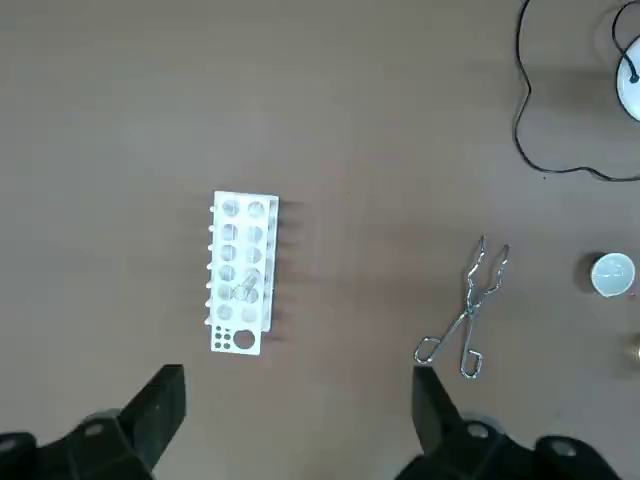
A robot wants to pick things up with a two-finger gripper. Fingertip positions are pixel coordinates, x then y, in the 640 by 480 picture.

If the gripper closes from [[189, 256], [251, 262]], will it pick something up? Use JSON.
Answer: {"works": false, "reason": "finger_hits_object"}

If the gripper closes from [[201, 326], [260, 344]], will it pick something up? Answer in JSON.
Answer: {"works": false, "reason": "finger_hits_object"}

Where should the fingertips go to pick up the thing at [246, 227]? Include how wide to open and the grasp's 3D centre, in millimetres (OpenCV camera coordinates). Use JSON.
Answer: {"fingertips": [[208, 260], [271, 266]], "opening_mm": 90, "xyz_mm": [-117, 26, 556]}

